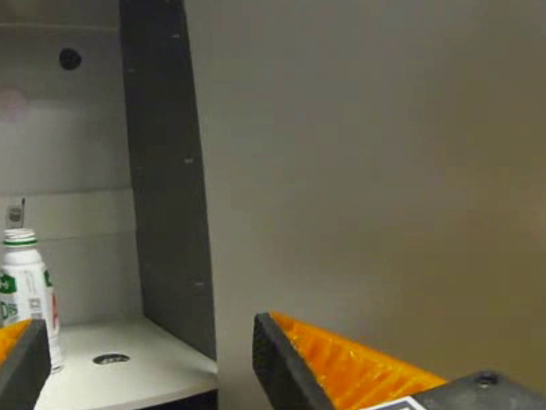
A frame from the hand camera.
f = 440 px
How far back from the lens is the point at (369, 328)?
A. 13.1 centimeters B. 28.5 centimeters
B.
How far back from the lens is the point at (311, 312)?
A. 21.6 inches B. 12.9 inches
B.
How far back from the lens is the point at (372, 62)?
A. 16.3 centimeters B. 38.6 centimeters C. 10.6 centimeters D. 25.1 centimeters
D.
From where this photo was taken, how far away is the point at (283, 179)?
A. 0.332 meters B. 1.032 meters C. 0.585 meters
A.
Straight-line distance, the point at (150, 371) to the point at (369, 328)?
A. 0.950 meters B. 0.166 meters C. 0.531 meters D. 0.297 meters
D.
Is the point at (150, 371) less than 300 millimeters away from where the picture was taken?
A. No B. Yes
A.
